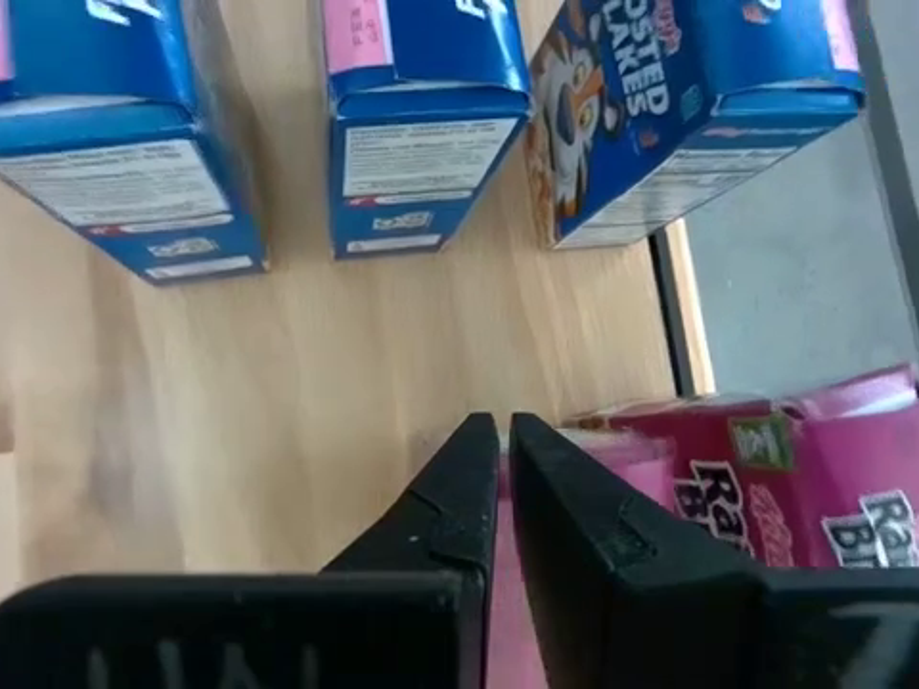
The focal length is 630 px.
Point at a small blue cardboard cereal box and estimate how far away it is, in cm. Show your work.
Pixel: (427, 67)
Opposite edges: (329, 129), (523, 121)
Span in pixels = √((523 - 329)² + (129 - 121)²) = 194 px
Real span ≈ 4.1 cm
Depth = focal length × real span / span in pixels = 630 × 4.1 / 194 = 13.3 cm
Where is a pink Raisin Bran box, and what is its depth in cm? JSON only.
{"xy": [810, 475], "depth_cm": 12.8}
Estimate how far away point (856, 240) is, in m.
1.334
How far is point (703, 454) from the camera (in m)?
0.159
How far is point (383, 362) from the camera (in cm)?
23.7
